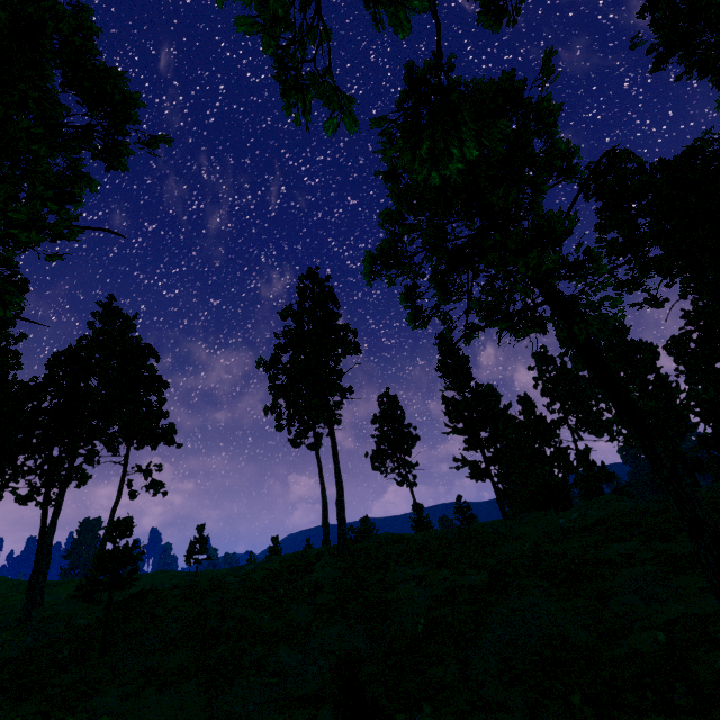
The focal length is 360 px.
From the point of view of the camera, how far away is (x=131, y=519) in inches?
819

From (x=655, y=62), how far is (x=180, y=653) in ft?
164

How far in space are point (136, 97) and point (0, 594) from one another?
193ft

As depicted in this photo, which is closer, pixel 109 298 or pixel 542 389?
pixel 109 298

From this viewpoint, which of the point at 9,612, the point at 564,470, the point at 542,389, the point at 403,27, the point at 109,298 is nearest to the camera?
the point at 403,27

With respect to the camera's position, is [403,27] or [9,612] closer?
[403,27]

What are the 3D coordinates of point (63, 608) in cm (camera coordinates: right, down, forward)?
(-2532, 2119, 3075)

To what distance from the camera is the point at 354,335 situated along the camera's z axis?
40.8 m

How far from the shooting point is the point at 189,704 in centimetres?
1312

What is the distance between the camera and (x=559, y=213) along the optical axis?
7293 mm

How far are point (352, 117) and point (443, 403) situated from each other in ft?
147

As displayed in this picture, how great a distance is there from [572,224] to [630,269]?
43.6 m

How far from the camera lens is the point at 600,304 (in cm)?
841

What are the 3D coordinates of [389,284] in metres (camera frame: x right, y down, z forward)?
(1.15, -2.94, 13.94)

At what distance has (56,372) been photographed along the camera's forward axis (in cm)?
3641

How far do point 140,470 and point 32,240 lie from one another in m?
35.2

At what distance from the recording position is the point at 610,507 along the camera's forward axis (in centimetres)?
3259

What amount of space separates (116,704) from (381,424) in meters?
44.0

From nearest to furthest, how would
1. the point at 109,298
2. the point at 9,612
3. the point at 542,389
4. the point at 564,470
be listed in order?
the point at 9,612 → the point at 109,298 → the point at 564,470 → the point at 542,389

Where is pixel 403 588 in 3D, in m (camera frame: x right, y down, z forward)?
(2.35, 12.44, 19.56)

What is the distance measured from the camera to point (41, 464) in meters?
29.5

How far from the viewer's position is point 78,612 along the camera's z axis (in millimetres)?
26297

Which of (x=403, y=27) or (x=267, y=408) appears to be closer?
(x=403, y=27)
